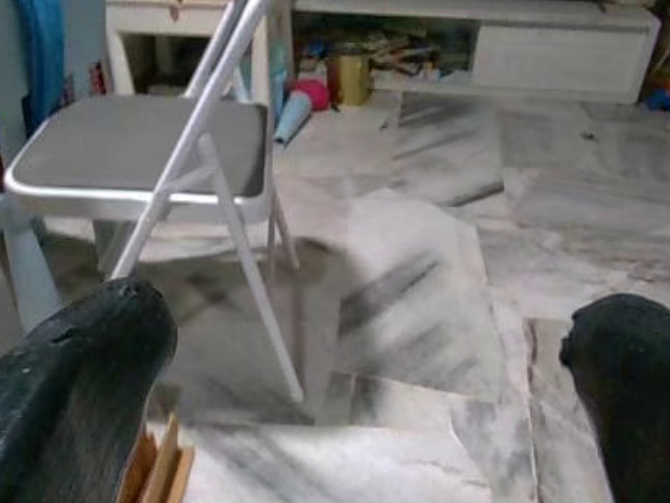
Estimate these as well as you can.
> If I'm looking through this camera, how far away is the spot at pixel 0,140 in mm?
approx. 1083 millimetres
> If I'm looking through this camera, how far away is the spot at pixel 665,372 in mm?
approx. 77 millimetres
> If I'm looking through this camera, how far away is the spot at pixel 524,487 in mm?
approx. 1010 millimetres
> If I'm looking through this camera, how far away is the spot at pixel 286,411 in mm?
approx. 1120 millimetres
